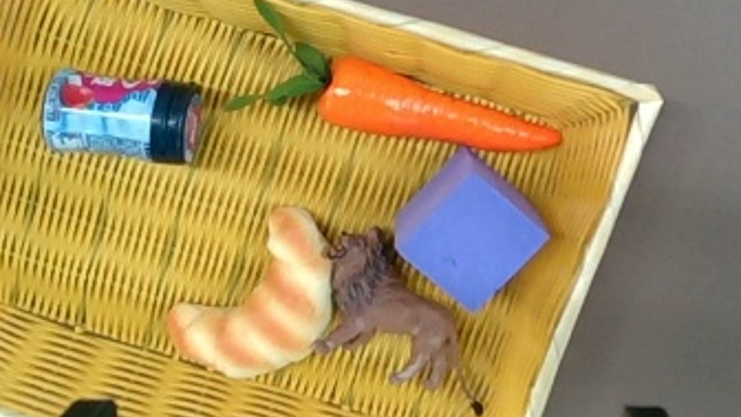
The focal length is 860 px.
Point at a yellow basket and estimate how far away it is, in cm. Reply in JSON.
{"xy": [29, 274], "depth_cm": 53.0}
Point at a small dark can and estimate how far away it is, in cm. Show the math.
Pixel: (104, 115)
Opposite edges: (45, 108), (201, 125)
Size in pixels = √((201 - 45)² + (125 - 108)²) = 157 px
Physical size ≈ 8.3 cm
Distance from the camera = focal length × physical size / size in pixels = 860 × 8.3 / 157 = 45.5 cm
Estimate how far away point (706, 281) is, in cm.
53.5
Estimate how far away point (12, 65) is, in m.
0.501
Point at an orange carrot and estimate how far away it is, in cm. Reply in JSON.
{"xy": [369, 98], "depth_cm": 48.1}
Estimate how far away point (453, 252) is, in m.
0.466
